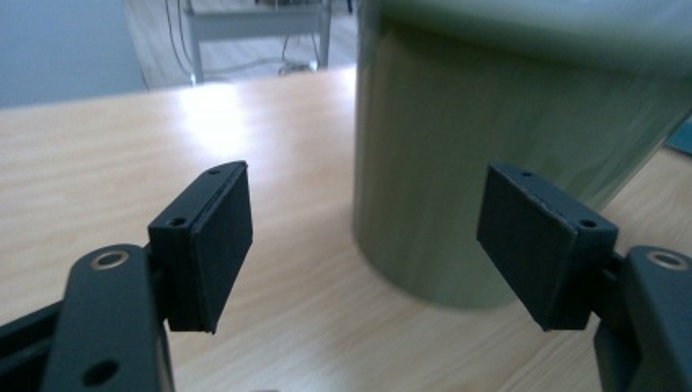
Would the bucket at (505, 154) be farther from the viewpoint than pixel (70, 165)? no
